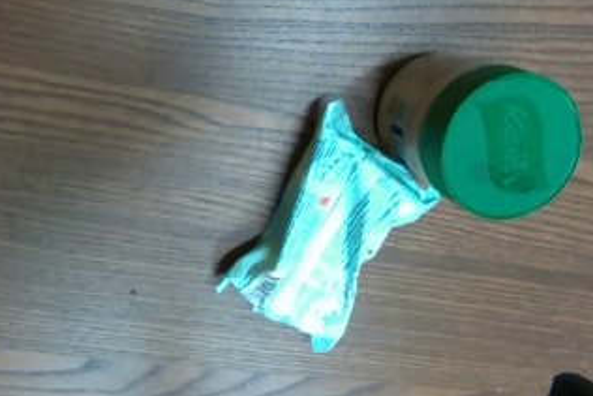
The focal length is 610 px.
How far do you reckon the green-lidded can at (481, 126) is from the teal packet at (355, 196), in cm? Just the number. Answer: 7.8
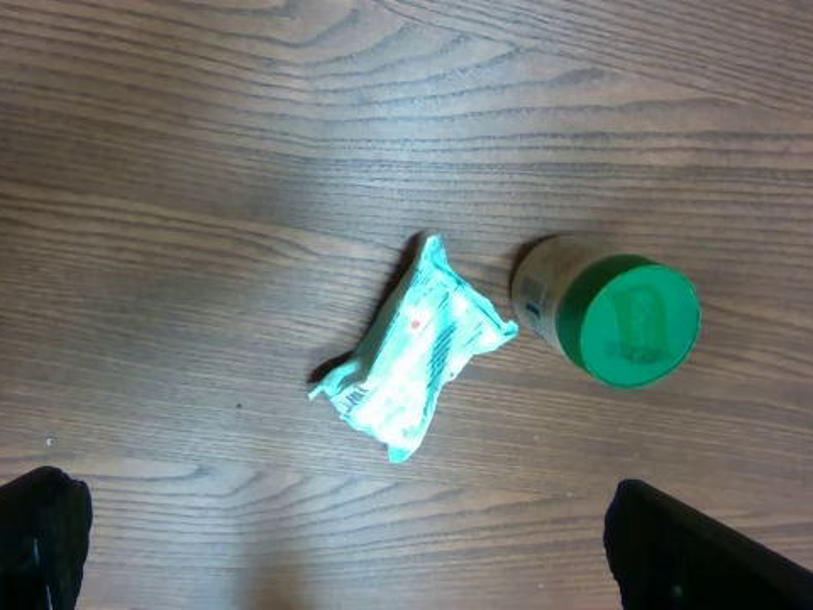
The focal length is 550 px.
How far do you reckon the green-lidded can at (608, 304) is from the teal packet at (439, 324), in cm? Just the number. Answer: 8.9
